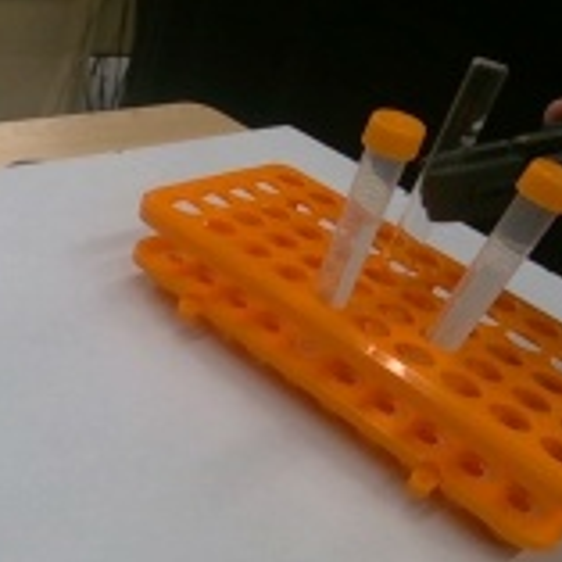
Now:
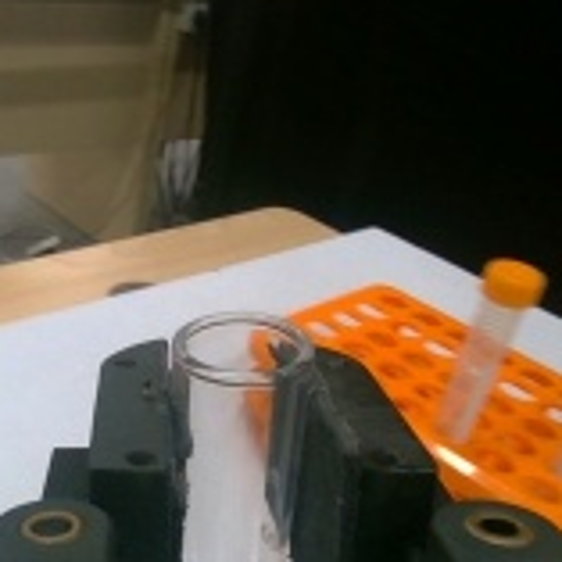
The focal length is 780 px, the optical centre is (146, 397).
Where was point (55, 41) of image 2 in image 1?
out of view
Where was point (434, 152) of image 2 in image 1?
[363, 73]
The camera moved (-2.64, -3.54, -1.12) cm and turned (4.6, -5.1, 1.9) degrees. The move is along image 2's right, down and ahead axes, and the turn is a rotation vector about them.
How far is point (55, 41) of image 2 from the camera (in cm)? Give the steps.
Match in image 1: out of view, so can't triangulate
Estimated depth ≈ 166.9 cm
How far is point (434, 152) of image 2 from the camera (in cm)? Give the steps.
Match in image 1: (363, 73)
Lens distortion: small
With the camera's turn undone = (363, 73) rotated by (-4.6, 5.1, -1.9) degrees = (422, 128)
Parallax in y = 128 - 152 = -24 px
Pixels from centre = 128 - 397 = -269 px
Depth = (focal length · move down - pixels from centre · move ahead) / parallax = (780 · (-3.54) - (-269) · (-1.12)) / (-24) = (-2761.2 - 301.28) / (-24) = -3062.48 / (-24) = 127.6 cm
